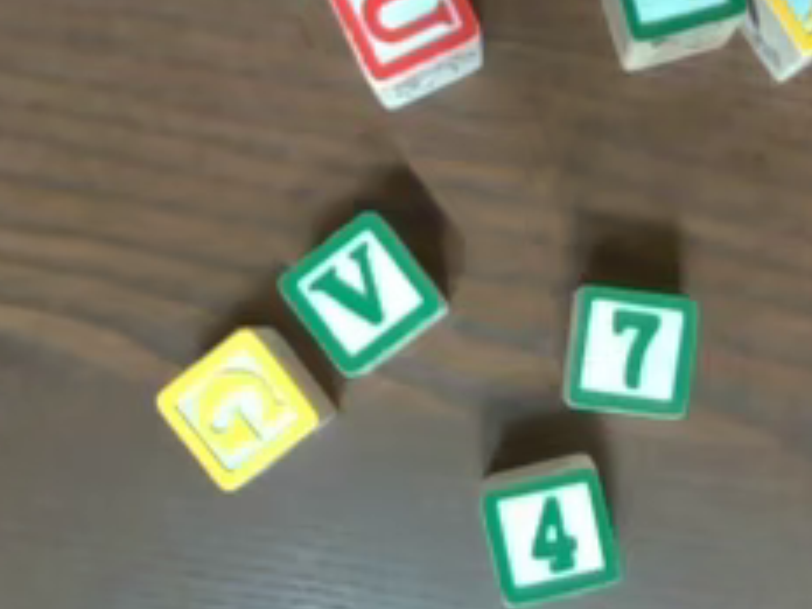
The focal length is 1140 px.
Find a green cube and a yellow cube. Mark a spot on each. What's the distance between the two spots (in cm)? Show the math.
Green cube: at (362, 295), depth ≈ 27.9 cm
Yellow cube: at (246, 407), depth ≈ 28.0 cm
Difference across the image ≈ 4.0 cm
Depth difference = 28.0 − 27.9 = 0.1 cm
Straight-line distance = √(difference across the image² + depth difference²) = √(4.0² + 0.1²) = 4.0 cm
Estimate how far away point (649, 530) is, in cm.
31.2
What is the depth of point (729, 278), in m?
0.310
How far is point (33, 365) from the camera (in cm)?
30.9
